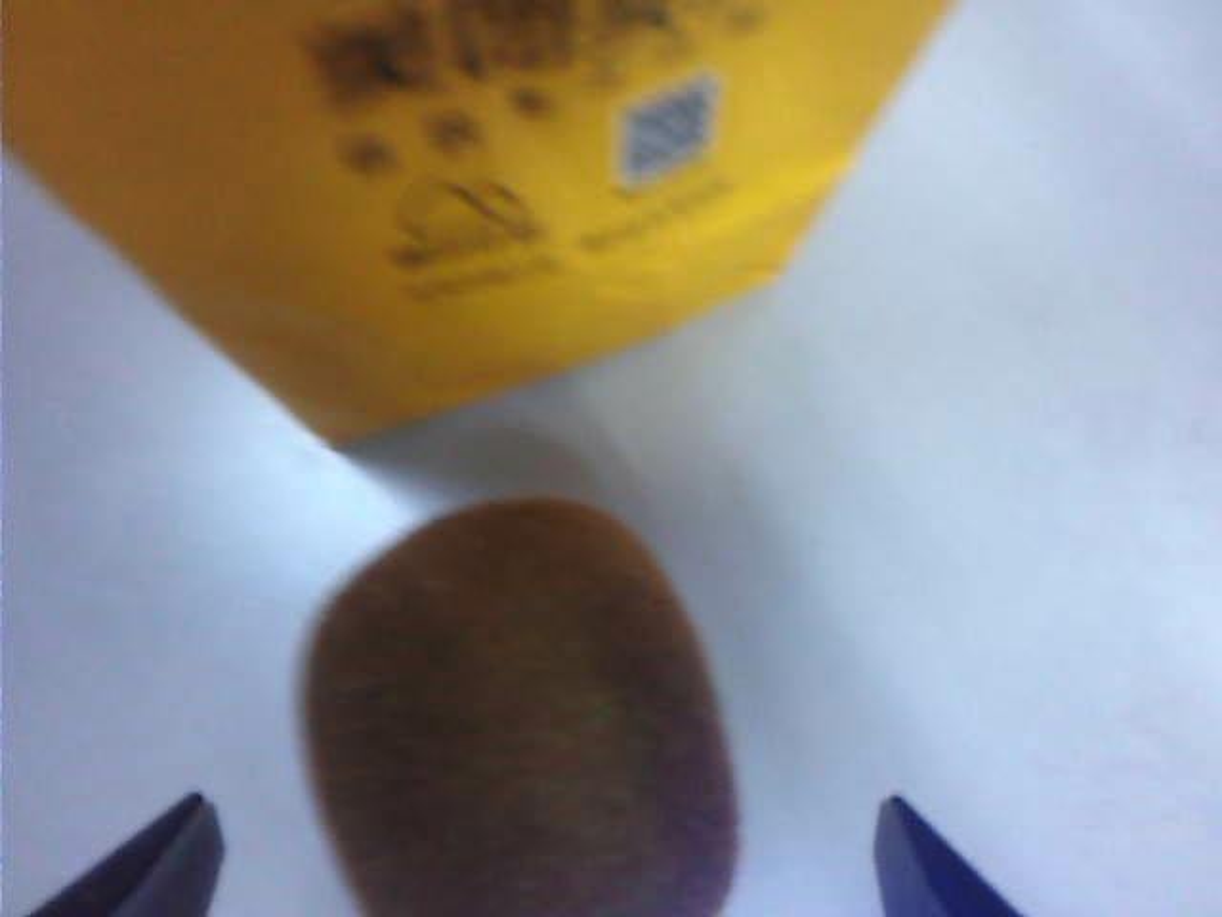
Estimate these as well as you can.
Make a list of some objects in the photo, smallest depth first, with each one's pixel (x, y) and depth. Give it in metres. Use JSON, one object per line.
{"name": "yellow box", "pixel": [384, 213], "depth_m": 0.087}
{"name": "brown oval object", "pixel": [512, 711], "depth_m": 0.110}

